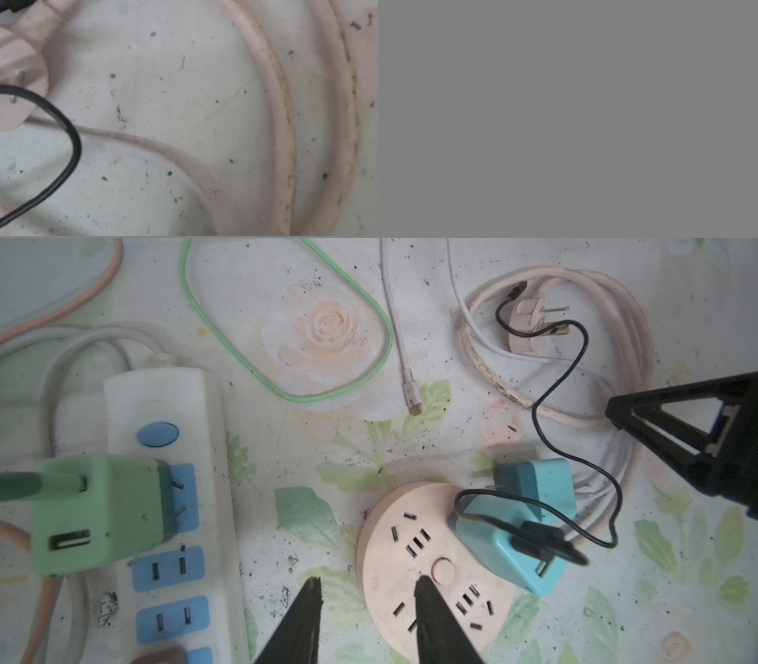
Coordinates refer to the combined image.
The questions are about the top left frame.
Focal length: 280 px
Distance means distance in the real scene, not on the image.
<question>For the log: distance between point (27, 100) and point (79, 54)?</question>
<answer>Around 1.1 inches</answer>
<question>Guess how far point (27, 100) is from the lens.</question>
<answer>Around 4.2 inches</answer>
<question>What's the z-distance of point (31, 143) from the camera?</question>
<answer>Around 4.9 inches</answer>
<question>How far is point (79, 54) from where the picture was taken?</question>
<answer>Around 4.7 inches</answer>
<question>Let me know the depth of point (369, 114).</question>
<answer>Around 4.0 inches</answer>
